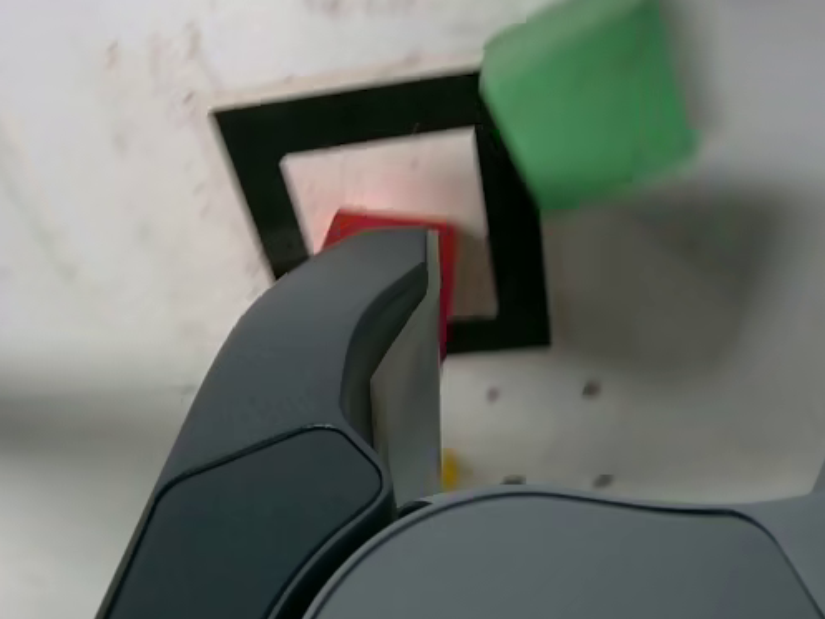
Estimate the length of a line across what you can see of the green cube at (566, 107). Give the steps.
True size ≈ 4.0 cm
Opposite edges: (502, 140), (669, 57)
Size in the image = √((669 − 502)² + (140 − 57)²) = 186 px
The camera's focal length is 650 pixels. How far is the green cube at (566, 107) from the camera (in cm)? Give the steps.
Depth = focal length × true size / size in the image = 650 × 4.0 / 186 = 14.0 cm
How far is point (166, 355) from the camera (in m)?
0.26
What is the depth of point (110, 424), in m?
0.29
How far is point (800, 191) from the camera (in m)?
0.19
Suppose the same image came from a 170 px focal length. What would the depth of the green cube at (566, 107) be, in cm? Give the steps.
Depth = focal length × true size / size in the image = 170 × 4.0 / 186 = 3.7 cm
